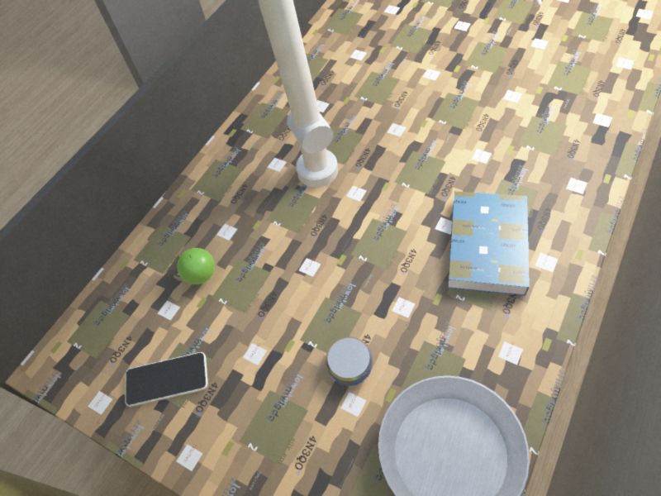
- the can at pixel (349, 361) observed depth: 39.3 in
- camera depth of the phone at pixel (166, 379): 41.1 in
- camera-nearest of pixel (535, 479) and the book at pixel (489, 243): the book at pixel (489, 243)
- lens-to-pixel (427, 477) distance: 35.7 in
